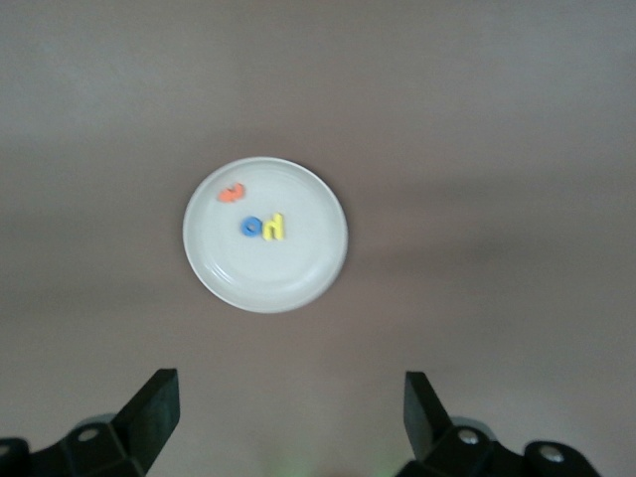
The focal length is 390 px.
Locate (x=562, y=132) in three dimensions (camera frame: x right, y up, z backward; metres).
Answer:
(0.301, 0.134, -0.474)

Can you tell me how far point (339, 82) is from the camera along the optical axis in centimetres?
44.4

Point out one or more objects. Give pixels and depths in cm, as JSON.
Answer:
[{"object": "beige plate", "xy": [299, 273], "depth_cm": 51.1}, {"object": "orange letter", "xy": [231, 192], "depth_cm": 46.7}]

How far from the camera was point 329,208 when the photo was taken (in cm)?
47.7

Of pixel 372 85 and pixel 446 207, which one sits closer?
pixel 372 85

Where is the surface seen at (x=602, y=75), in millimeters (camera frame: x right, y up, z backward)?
(337, 197, -455)

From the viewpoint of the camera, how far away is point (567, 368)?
22.92 inches

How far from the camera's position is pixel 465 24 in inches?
17.00

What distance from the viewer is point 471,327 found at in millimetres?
552

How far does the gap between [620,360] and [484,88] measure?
0.467 m

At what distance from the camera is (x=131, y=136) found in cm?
45.2

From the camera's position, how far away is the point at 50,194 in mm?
467

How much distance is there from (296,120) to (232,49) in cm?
10.5

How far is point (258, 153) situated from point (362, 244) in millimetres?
175

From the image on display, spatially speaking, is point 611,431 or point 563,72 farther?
point 611,431

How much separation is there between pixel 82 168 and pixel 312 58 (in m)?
0.304

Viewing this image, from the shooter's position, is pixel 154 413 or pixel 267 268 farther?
pixel 267 268

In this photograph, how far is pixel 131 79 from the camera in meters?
0.433
